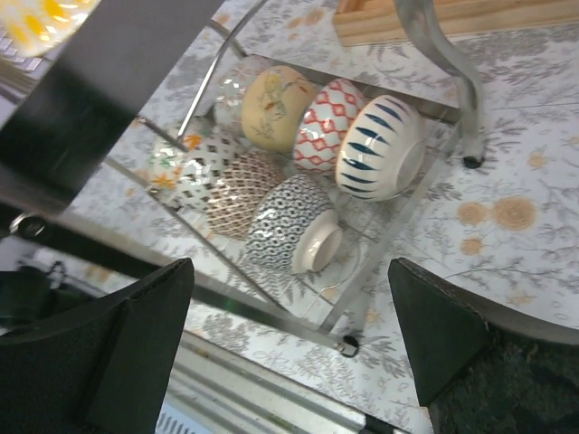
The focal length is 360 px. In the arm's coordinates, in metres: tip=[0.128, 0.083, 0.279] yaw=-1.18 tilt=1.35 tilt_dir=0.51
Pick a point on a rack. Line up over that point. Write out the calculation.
Rack: pixel (373, 225)
Going straight down, the gripper lands at: (414, 340)
Gap right in the picture ≈ -0.030 m
Gap up in the picture ≈ 0.138 m
Picture right, in the arm's axes = (cos(yaw), sin(yaw)) = (cos(-1.18), sin(-1.18)) = (0.381, -0.925)
Picture up, in the arm's axes = (-sin(yaw), cos(yaw)) = (0.925, 0.381)
Move = gap right × picture right + gap up × picture up = -0.030 × (0.381, -0.925) + 0.138 × (0.925, 0.381) = (0.116, 0.080) m
New position = tip + move = (0.128, 0.083) + (0.116, 0.080) = (0.244, 0.163) m
Distance to move = √(0.116² + 0.080²) = 0.141 m
Lined up already (within 0.02 m)? 0.141 ≥ 0.02, so no
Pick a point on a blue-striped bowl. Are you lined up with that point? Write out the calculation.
Blue-striped bowl: pixel (381, 154)
Going straight down, the gripper lands at: (414, 340)
Gap right in the picture ≈ 0.015 m (measured parallel to the ground, though from here the point appears left of the landing spot)
Gap up in the picture ≈ 0.149 m
Picture right, in the arm's axes = (cos(yaw), sin(yaw)) = (cos(-1.18), sin(-1.18)) = (0.381, -0.925)
Picture up, in the arm's axes = (-sin(yaw), cos(yaw)) = (0.925, 0.381)
Move = gap right × picture right + gap up × picture up = 0.015 × (0.381, -0.925) + 0.149 × (0.925, 0.381) = (0.144, 0.043) m
New position = tip + move = (0.128, 0.083) + (0.144, 0.043) = (0.272, 0.126) m
Distance to move = √(0.144² + 0.043²) = 0.150 m
Lined up (within 0.02 m)? 0.150 ≥ 0.02, so no
